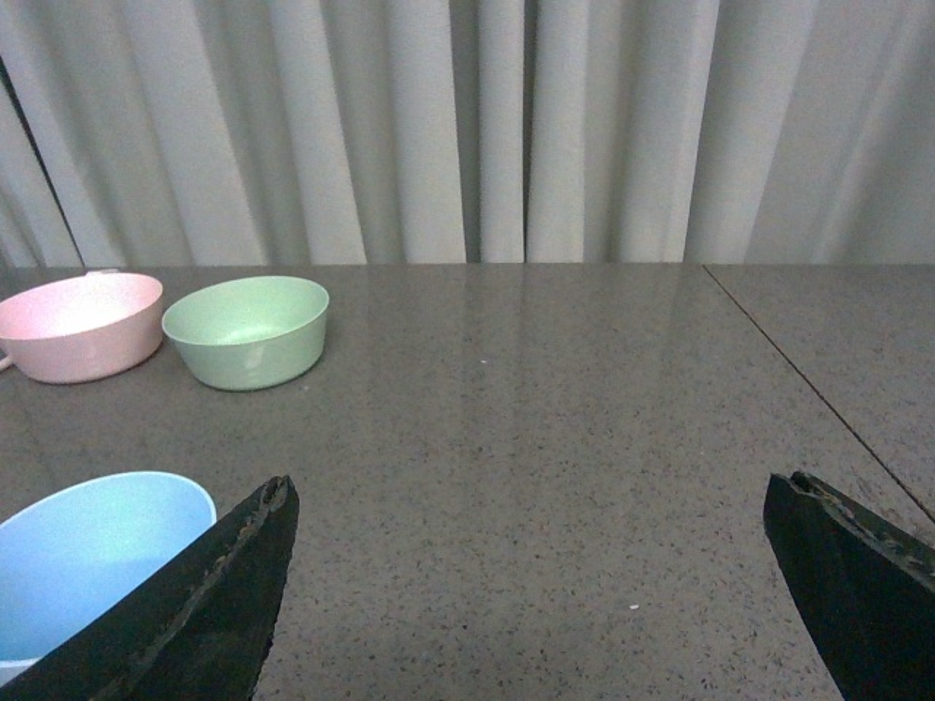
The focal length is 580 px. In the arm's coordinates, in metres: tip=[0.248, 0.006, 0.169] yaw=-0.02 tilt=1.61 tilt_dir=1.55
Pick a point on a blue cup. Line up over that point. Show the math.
Blue cup: at (76, 551)
Going straight down, the gripper lands: below the image
Gap right in the image ≈ -0.161 m
Gap up in the image ≈ 0.082 m
Image right, in the arm's axes = (cos(yaw), sin(yaw)) = (cos(-0.02), sin(-0.02)) = (1.000, -0.020)
Image up, in the arm's axes = (-sin(yaw), cos(yaw)) = (0.020, 1.000)
Move = gap right × image right + gap up × image up = -0.161 × (1.000, -0.020) + 0.082 × (0.020, 1.000) = (-0.159, 0.085) m
Goal = tip + move = (0.248, 0.006) + (-0.159, 0.085) = (0.089, 0.091) m
Length of the move = √((-0.159)² + 0.085²) = 0.180 m
Lined up before the move (within 0.02 m)? 0.180 ≥ 0.02, so no
